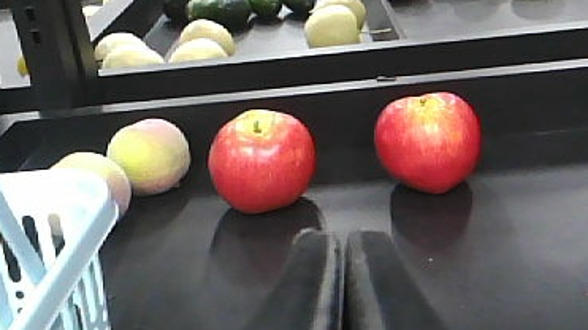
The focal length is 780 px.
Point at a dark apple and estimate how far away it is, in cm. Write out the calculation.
Pixel: (430, 132)
Edges: (374, 142), (481, 142)
Apparent size = 481 − 374 = 107 px
Actual size ≈ 9.6 cm
Depth = focal length × actual size ÷ apparent size = 780 × 9.6 ÷ 107 = 70.0 cm
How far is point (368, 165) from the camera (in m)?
0.791
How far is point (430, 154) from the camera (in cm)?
68.4
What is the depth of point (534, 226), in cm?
65.2
